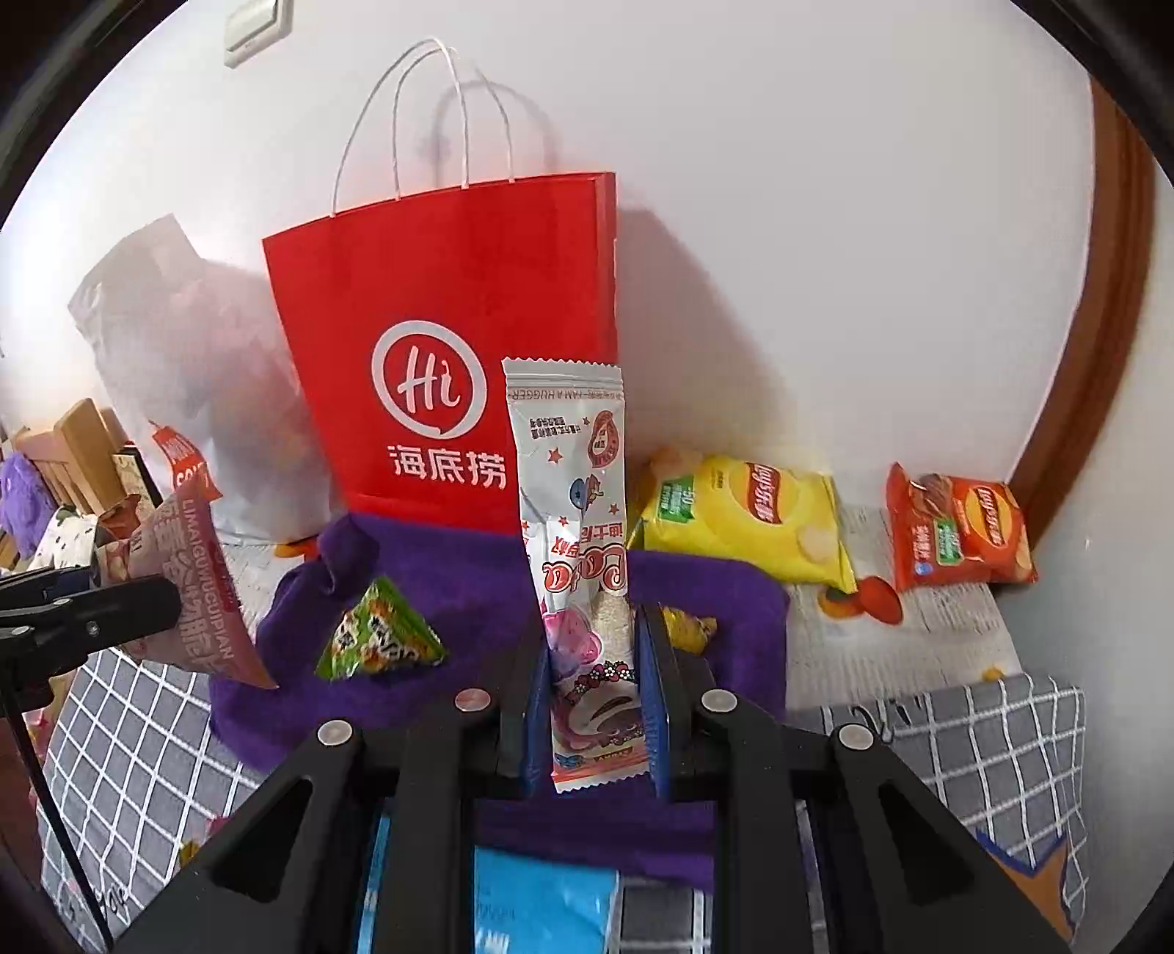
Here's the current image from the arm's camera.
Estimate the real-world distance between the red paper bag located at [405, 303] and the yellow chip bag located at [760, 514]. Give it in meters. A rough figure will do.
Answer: Roughly 0.29m.
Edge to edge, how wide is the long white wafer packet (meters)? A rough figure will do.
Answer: Roughly 0.02m.
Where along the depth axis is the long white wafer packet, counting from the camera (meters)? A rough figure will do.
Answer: Roughly 0.09m.
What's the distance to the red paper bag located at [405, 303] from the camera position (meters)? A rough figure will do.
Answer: Roughly 0.23m.
